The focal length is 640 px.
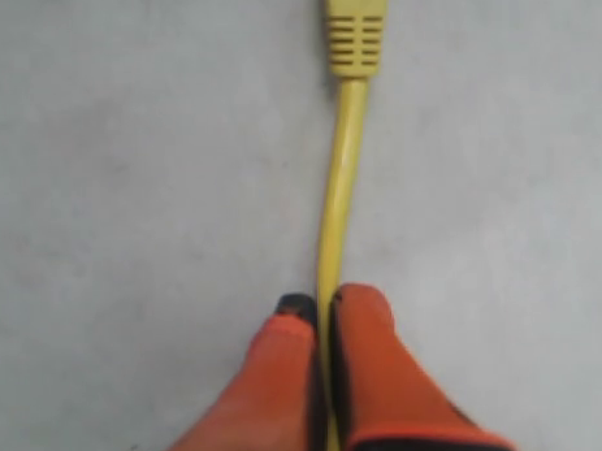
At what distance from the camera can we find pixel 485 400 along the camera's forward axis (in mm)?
171

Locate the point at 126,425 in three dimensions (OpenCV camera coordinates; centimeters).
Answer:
(-3.7, 4.3, 14.4)

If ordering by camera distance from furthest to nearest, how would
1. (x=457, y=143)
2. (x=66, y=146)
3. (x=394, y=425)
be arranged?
(x=457, y=143)
(x=66, y=146)
(x=394, y=425)

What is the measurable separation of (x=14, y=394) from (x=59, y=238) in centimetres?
3.3

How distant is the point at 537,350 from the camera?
172 mm

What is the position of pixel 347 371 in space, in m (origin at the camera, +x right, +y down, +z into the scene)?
(0.007, 0.020, 0.091)

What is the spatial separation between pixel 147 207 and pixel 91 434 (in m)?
0.050

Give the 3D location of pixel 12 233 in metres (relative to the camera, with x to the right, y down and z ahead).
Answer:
(-0.055, 0.001, 0.126)

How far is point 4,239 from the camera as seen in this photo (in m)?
0.126

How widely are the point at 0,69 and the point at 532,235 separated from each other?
0.125m

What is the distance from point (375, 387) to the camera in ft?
0.283

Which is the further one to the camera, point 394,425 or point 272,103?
point 272,103

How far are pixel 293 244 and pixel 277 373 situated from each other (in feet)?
0.185

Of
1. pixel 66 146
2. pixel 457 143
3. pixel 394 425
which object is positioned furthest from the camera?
pixel 457 143

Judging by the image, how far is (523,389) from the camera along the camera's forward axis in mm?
174

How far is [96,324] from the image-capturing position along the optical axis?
0.135 metres

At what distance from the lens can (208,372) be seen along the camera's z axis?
0.479 feet

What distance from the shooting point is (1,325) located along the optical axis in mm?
130

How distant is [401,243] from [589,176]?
54 millimetres

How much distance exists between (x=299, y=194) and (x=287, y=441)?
7.3cm

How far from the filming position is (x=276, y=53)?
0.427ft

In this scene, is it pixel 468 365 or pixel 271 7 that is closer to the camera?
pixel 271 7
